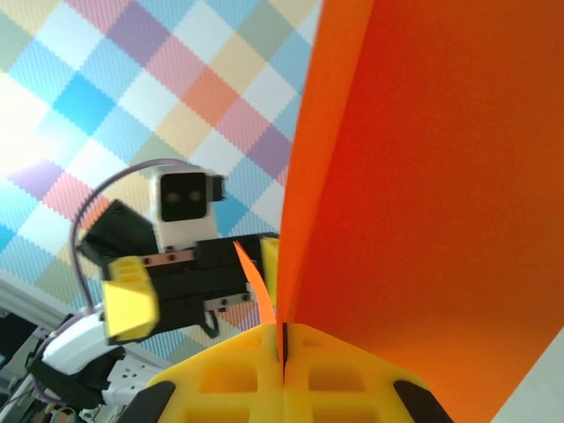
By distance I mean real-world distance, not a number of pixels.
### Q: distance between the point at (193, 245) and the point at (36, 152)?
22.5 inches.

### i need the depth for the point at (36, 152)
26.7 inches.

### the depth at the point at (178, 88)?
27.2 inches.

